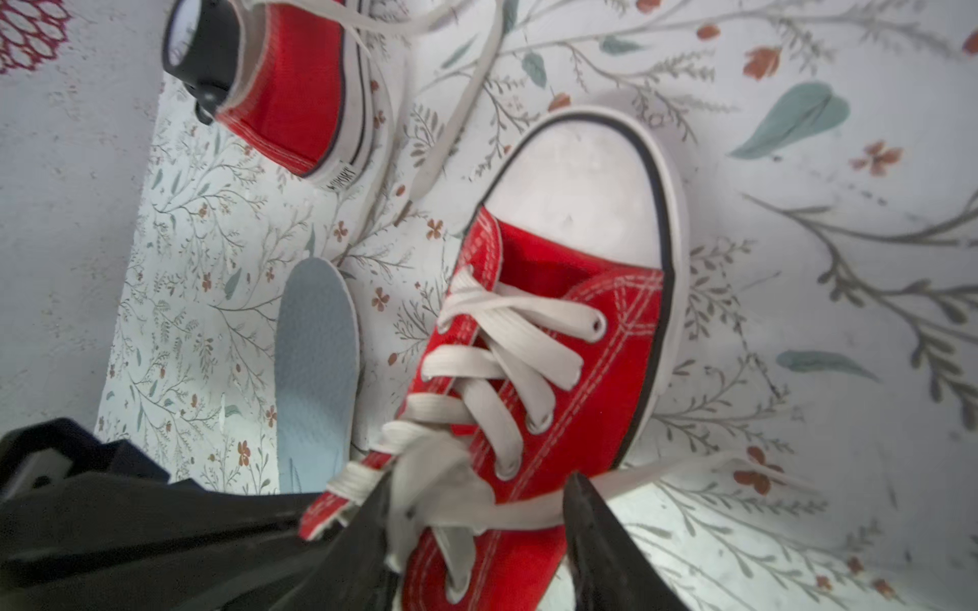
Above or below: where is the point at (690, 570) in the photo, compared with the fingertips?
Below.
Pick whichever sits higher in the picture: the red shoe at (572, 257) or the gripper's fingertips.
The red shoe at (572, 257).
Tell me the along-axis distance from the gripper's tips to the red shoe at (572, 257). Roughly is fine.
Around 47 mm.
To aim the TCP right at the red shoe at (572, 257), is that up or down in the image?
Up.
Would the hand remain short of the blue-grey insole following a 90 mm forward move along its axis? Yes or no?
Yes.
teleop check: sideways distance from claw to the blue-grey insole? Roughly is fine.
Left 113 mm.
